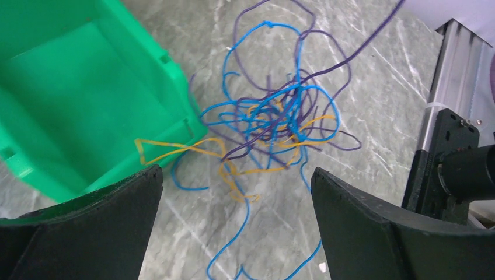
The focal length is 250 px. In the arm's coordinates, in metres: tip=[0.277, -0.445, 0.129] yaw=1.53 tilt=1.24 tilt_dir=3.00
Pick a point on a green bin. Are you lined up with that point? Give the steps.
Green bin: at (93, 83)
Going straight down, the gripper lands at: (210, 194)
Gap right in the image ≈ -0.121 m
Gap up in the image ≈ 0.100 m
Image right, in the arm's axes = (cos(yaw), sin(yaw)) = (cos(1.53), sin(1.53)) = (0.041, 0.999)
Image up, in the arm's axes = (-sin(yaw), cos(yaw)) = (-0.999, 0.041)
Move = gap right × image right + gap up × image up = -0.121 × (0.041, 0.999) + 0.100 × (-0.999, 0.041) = (-0.105, -0.117) m
Target = tip + move = (0.277, -0.445) + (-0.105, -0.117) = (0.172, -0.562) m
Distance to move = √((-0.105)² + (-0.117)²) = 0.157 m
Lined up (within 0.02 m)? 0.157 ≥ 0.02, so no
